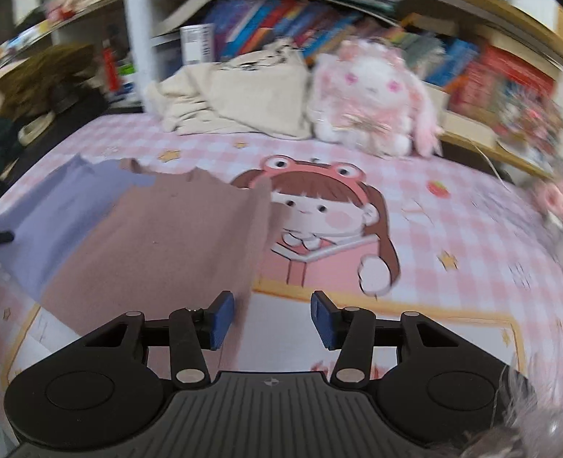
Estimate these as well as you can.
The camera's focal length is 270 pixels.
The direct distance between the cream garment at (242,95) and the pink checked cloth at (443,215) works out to 35.2cm.
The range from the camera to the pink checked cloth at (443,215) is 29.8cm.
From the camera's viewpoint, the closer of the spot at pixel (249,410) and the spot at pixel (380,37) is the spot at pixel (249,410).
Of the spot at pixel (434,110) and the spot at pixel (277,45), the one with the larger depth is the spot at pixel (277,45).
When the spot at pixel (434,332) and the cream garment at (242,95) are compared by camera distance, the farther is the cream garment at (242,95).
